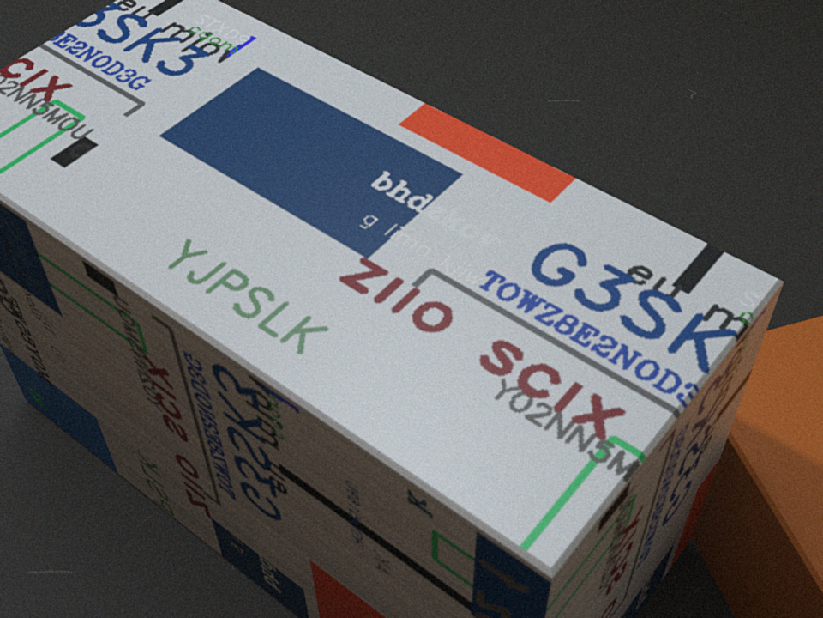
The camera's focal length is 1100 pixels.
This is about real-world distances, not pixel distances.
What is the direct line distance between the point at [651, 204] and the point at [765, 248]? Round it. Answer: Somewhere around 3 centimeters.
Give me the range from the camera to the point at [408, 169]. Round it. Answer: That's 20 centimeters.
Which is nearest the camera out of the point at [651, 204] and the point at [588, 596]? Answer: Closer: the point at [588, 596]
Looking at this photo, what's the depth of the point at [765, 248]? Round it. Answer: The camera is 30 centimeters from the point at [765, 248].
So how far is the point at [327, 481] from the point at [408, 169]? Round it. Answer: Around 6 centimeters.
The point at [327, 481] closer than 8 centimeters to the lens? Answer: No.
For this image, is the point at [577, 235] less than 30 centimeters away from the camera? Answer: Yes.
